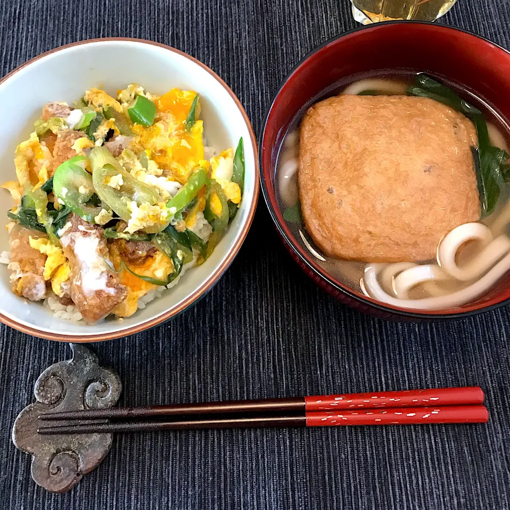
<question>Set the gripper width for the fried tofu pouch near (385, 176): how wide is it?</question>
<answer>The real width of the fried tofu pouch near (385, 176) is roughly 8.4 centimeters.</answer>
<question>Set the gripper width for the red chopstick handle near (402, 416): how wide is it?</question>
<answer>The real width of the red chopstick handle near (402, 416) is roughly 0.8 centimeters.</answer>
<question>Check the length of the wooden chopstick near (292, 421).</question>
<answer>The object referred to as the wooden chopstick near (292, 421) is roughly 21.8 centimeters long.</answer>
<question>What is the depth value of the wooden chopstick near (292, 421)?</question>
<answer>Looking through the camera, the wooden chopstick near (292, 421) is about 32.0 centimeters away.</answer>
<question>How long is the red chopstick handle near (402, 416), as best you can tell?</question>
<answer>In the real world, the longest dimension of the red chopstick handle near (402, 416) is about 8.8 centimeters.</answer>
